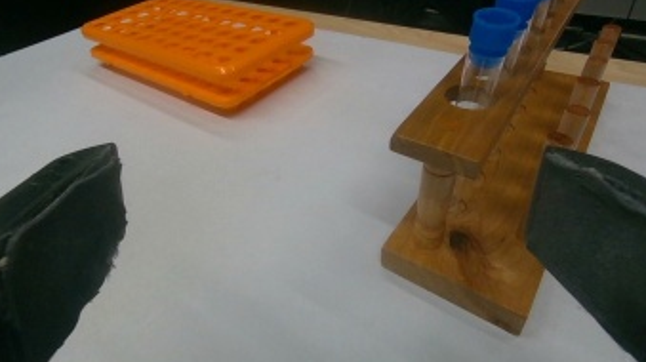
Distance from camera: which is greater, the orange rack @ 212,50 or the test tube @ 496,21?
A. the test tube B. the orange rack
=> B
Estimate the actual length of the test tube @ 496,21.
A. 17 cm B. 4 cm C. 7 cm D. 11 cm
=> B
Is the width of the test tube @ 496,21 above 3 cm?
A. No B. Yes
=> A
